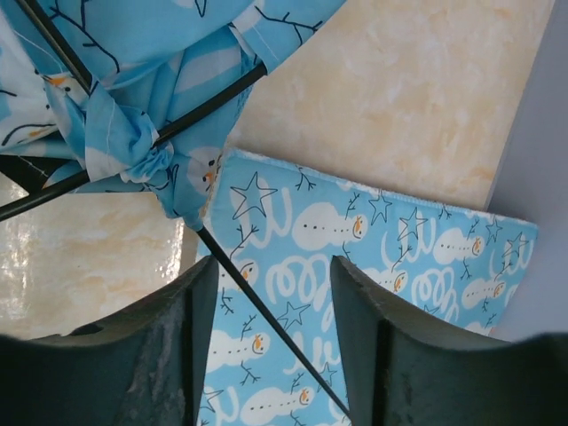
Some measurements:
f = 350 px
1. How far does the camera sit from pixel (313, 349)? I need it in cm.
26.5 centimeters
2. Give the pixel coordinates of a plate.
Not in view
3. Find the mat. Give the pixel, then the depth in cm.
(374, 240), 26.0 centimeters
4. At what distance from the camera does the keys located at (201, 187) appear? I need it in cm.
Can't see any keys
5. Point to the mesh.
Not in frame
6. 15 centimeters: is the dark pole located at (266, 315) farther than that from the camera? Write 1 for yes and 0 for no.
1
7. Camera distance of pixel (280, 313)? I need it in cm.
23.9 centimeters
